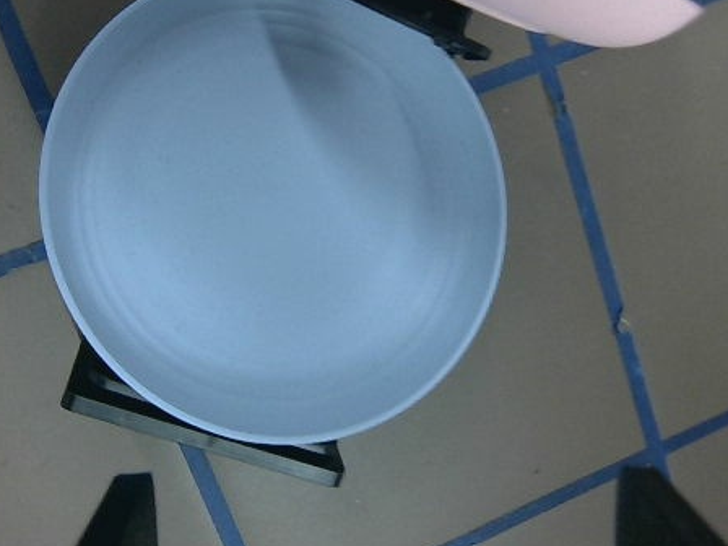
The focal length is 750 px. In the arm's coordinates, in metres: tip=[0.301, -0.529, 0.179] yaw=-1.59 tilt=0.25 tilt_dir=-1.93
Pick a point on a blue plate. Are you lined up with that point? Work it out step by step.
Blue plate: at (267, 200)
Going straight down, the gripper lands at: (249, 267)
Gap right in the picture ≈ 0.009 m
Gap up in the picture ≈ 0.030 m
Picture right, in the arm's axes = (cos(yaw), sin(yaw)) = (cos(-1.59), sin(-1.59)) = (-0.019, -1.000)
Picture up, in the arm's axes = (-sin(yaw), cos(yaw)) = (1.000, -0.019)
Move = gap right · picture right + gap up · picture up = 0.009 · (-0.019, -1.000) + 0.030 · (1.000, -0.019) = (0.030, -0.010) m
New position = tip + move = (0.301, -0.529) + (0.030, -0.010) = (0.331, -0.539) m
Distance to move = √(0.030² + (-0.010)²) = 0.032 m
Lined up (within 0.02 m)? 0.032 ≥ 0.02, so no
